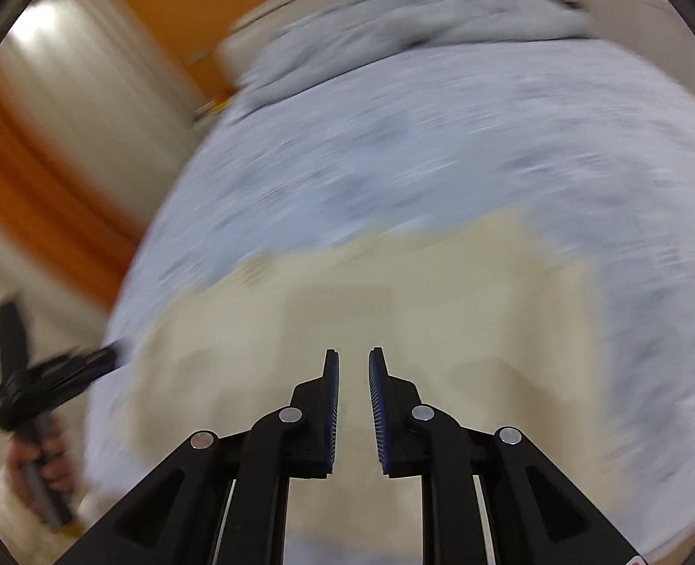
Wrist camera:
the point at <412, 419> vs the point at <230, 87> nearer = point at <412, 419>
the point at <282, 282> distance to camera (centimetres) = 31.2
camera-to-point at <344, 199> distance (centimetres) = 35.8
the point at <343, 105> distance from viewpoint (centimetres) = 56.0
depth of the point at <360, 526> (centimetres) = 15.0
the point at <188, 115> distance from viewpoint (centimetres) = 154.7
